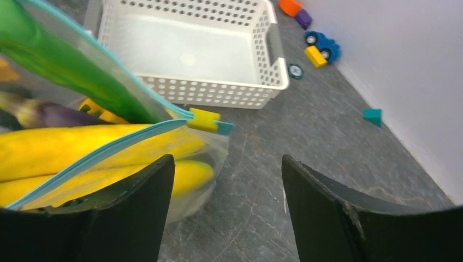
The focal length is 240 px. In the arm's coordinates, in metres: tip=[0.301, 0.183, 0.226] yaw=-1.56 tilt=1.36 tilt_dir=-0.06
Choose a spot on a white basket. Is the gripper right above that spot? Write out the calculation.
White basket: at (198, 46)
Going straight down, the gripper lands at: (185, 206)
Error right in the image ~ -0.001 m
Error up in the image ~ 0.299 m
Image right, in the arm's axes = (cos(yaw), sin(yaw)) = (cos(-1.56), sin(-1.56)) = (0.011, -1.000)
Image up, in the arm's axes = (-sin(yaw), cos(yaw)) = (1.000, 0.011)
Move = error right * image right + error up * image up = -0.001 * (0.011, -1.000) + 0.299 * (1.000, 0.011) = (0.299, 0.004) m
Goal = tip + move = (0.301, 0.183) + (0.299, 0.004) = (0.600, 0.187) m
Length of the move = sqrt(0.299**2 + 0.004**2) = 0.299 m
Lined up (within 0.02 m)? 0.299 >= 0.02, so no
